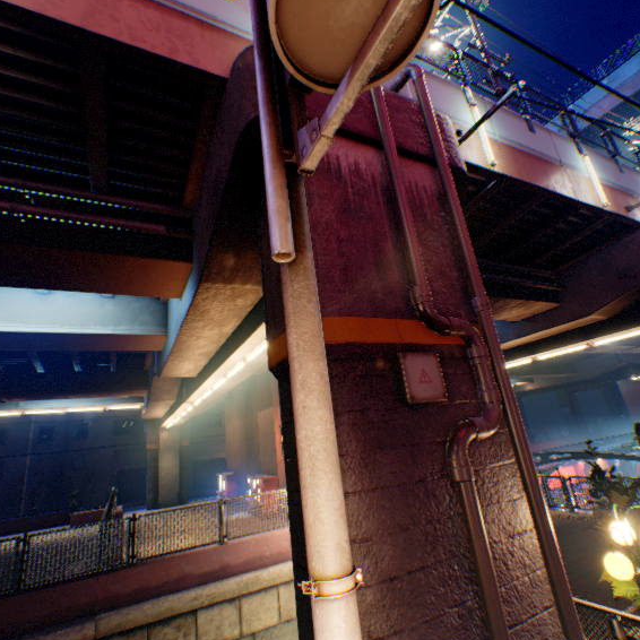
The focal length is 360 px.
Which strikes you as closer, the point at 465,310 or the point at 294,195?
the point at 294,195

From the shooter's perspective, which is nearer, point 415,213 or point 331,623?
point 331,623

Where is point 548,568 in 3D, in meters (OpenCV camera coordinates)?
(2.59, 2.81, 4.14)

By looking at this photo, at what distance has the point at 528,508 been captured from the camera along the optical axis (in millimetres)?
4386

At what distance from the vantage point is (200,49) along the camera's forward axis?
223 inches

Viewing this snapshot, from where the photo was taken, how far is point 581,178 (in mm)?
11036

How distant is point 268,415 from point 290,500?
18.1m

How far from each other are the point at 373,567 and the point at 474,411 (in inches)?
90.7

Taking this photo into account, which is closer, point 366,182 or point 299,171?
point 299,171

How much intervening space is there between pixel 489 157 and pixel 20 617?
15.7m

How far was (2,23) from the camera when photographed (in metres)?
4.89

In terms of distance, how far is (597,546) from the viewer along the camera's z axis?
392 inches

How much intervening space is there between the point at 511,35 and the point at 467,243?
8.17ft

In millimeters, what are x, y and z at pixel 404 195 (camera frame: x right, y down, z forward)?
(1179, -1757, 5092)

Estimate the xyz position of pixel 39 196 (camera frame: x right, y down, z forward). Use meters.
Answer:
(-5.57, -2.46, 7.09)

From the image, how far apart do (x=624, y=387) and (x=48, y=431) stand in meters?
68.5

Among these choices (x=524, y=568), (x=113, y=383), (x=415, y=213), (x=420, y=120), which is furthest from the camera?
(x=113, y=383)

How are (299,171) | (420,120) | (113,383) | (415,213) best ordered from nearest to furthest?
1. (299,171)
2. (415,213)
3. (420,120)
4. (113,383)

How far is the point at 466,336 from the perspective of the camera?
4.81 meters

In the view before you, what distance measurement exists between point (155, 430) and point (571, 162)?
32.0 meters

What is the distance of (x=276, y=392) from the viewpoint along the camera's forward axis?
21.8 metres

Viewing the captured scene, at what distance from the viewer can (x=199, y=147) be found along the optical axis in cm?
681

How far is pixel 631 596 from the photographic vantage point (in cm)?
578
